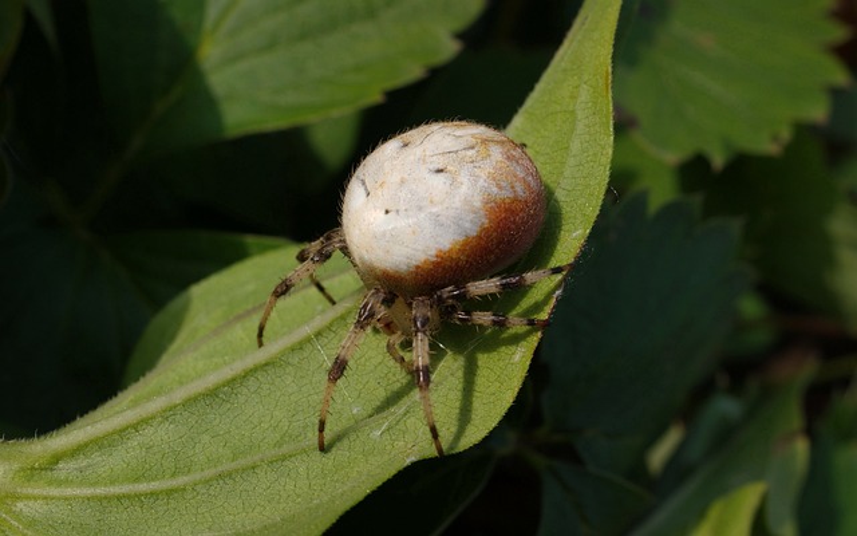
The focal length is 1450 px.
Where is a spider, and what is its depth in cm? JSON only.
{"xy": [429, 243], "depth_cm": 9.1}
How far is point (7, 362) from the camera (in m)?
0.109
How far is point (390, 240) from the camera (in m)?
0.092
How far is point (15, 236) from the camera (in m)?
0.115
